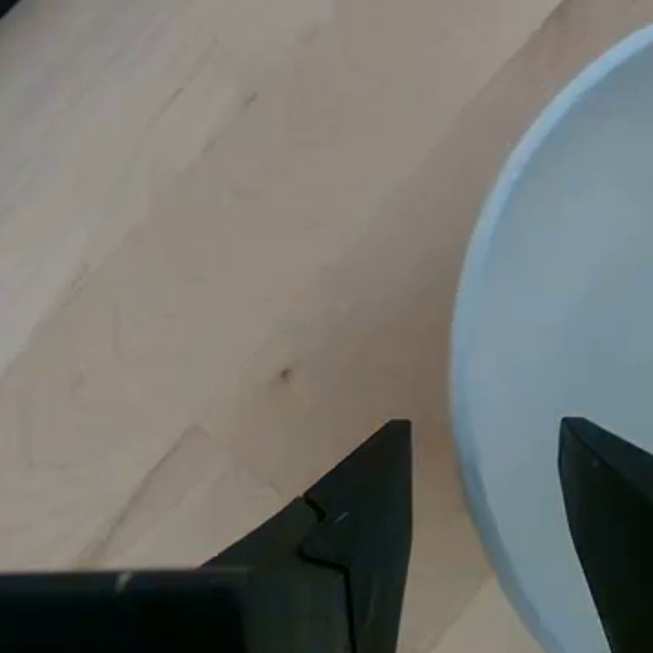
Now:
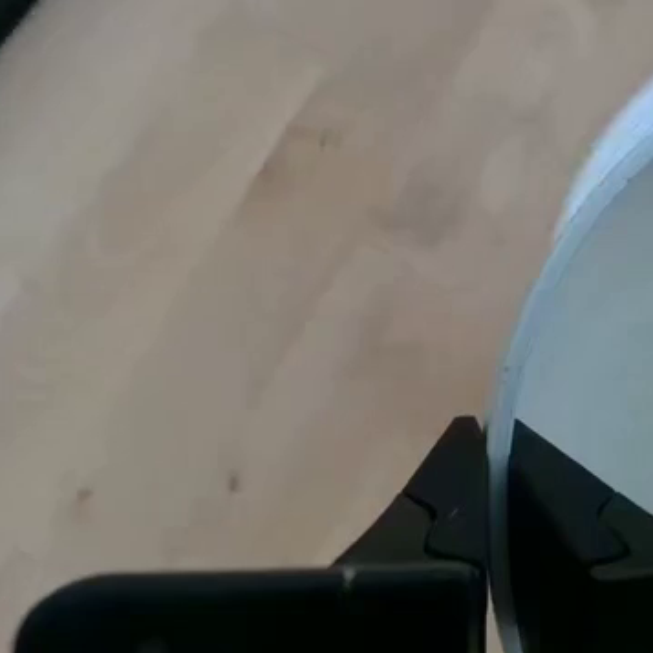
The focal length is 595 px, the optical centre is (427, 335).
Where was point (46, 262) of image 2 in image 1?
[291, 54]
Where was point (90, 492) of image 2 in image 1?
[307, 363]
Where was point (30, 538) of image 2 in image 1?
[227, 404]
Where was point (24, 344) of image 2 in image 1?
[250, 156]
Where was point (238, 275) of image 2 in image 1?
[527, 126]
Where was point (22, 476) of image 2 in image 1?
[227, 325]
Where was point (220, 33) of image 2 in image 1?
out of view
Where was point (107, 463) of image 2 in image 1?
[332, 331]
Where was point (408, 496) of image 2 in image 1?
on the gripper
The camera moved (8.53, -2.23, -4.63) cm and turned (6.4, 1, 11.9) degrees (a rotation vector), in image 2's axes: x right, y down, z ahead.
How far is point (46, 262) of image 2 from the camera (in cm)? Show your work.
Match in image 1: (291, 54)
Lens distortion: small
With the camera's turn undone = (291, 54) rotated by (-6.4, -1, -11.9) degrees = (240, 163)
Parallax in x = 240 − 46 = 194 px
Pixels from centre = 240 − 427 = -187 px
Depth = (focal length × move right − pixels from centre × move ahead) ÷ parallax = (595 × 8.53 − (-187) × (-4.63)) ÷ 194 = (5075.35 − 865.81) ÷ 194 = 4209.54 ÷ 194 = 21.7 cm
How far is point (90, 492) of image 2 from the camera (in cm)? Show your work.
Match in image 1: (307, 363)
Lens distortion: small
With the camera's turn undone = (307, 363) rotated by (-6.4, -1, -11.9) degrees = (310, 456)
Parallax in x = 310 − 90 = 220 px
Pixels from centre = 310 − 427 = -117 px
Depth = (focal length × move right − pixels from centre × move ahead) ÷ parallax = (595 × 8.53 − (-117) × (-4.63)) ÷ 220 = (5075.35 − 541.71) ÷ 220 = 4533.64 ÷ 220 = 20.6 cm
